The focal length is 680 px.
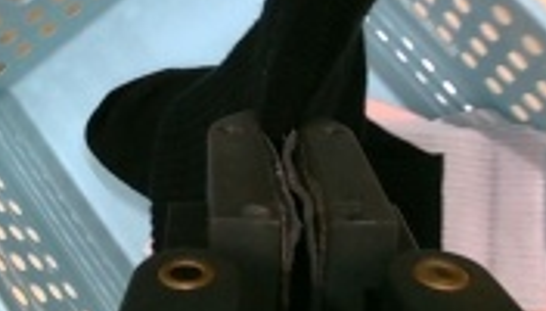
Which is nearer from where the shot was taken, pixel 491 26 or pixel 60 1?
pixel 491 26

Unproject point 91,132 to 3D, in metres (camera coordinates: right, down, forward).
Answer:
(-0.083, -0.011, 0.300)

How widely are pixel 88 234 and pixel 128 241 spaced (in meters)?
0.019

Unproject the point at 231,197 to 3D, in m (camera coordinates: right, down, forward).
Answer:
(-0.005, 0.005, 0.082)

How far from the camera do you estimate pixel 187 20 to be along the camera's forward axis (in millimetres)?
324

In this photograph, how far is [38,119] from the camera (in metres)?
0.320

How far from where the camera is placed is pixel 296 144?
106mm

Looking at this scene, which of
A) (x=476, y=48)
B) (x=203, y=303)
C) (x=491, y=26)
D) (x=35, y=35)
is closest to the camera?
(x=203, y=303)

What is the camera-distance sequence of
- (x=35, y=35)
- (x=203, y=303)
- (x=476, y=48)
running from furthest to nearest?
(x=35, y=35) > (x=476, y=48) > (x=203, y=303)

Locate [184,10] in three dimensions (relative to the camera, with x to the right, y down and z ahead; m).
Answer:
(-0.044, -0.071, 0.326)

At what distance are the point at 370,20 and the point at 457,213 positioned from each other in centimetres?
9.9

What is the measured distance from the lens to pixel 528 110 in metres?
0.278

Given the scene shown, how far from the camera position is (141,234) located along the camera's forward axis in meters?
0.307

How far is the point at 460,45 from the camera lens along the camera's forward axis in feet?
0.943

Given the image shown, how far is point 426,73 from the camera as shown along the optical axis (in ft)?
1.020

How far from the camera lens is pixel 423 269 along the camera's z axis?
2.93 inches

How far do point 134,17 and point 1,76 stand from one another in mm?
70

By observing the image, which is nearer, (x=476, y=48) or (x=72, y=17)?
(x=476, y=48)

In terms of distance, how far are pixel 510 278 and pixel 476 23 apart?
3.87 inches

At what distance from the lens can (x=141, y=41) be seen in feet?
1.063

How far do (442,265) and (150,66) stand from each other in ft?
0.868

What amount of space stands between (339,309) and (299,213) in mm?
14

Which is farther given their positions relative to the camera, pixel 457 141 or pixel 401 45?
pixel 401 45
